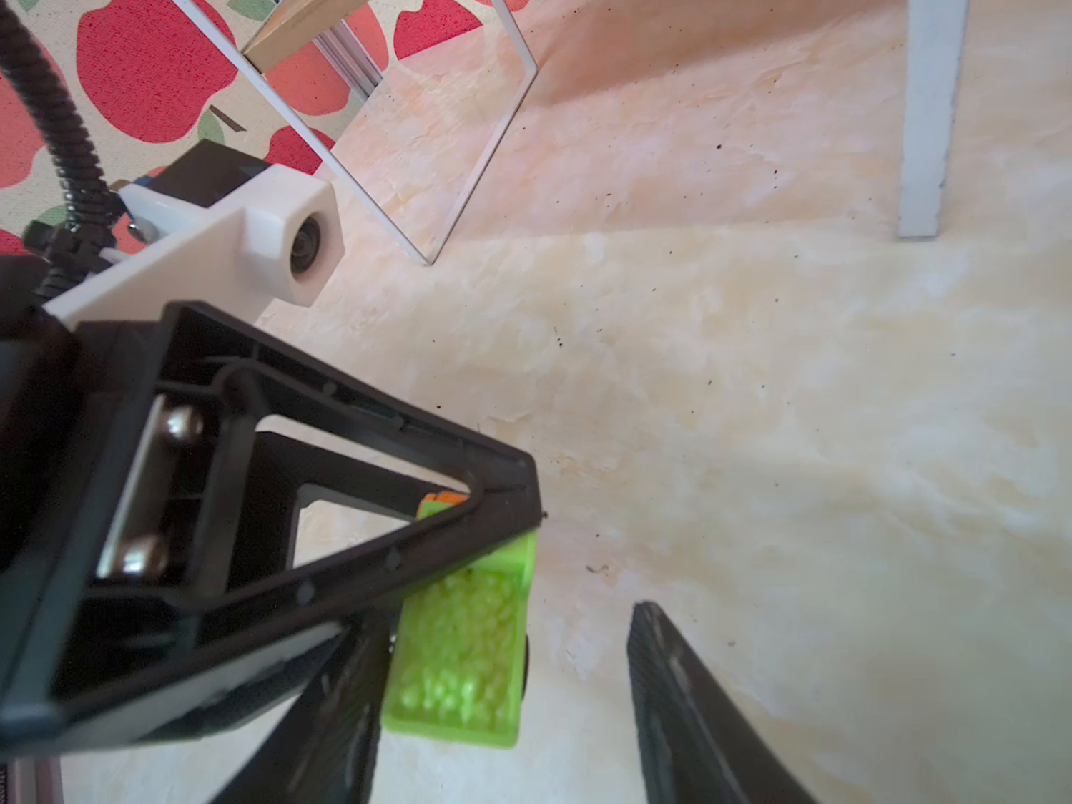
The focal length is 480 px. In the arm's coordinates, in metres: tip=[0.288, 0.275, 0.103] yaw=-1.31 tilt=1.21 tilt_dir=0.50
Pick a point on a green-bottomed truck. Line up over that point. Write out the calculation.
Green-bottomed truck: at (458, 659)
Where the gripper would land: (655, 691)
Offset right in the picture ~ -0.008 m
Offset up in the picture ~ -0.004 m
Picture right, in the arm's axes = (cos(yaw), sin(yaw)) = (cos(-1.31), sin(-1.31)) = (0.258, -0.966)
Picture up, in the arm's axes = (-sin(yaw), cos(yaw)) = (0.966, 0.258)
Move = offset right * picture right + offset up * picture up = -0.008 * (0.258, -0.966) + (-0.004) * (0.966, 0.258) = (-0.006, 0.007) m
Target = tip + move = (0.288, 0.275) + (-0.006, 0.007) = (0.282, 0.282) m
Distance to move = sqrt((-0.006)**2 + 0.007**2) = 0.009 m
Lined up before moving (within 0.02 m)? 0.009 < 0.02, so yes
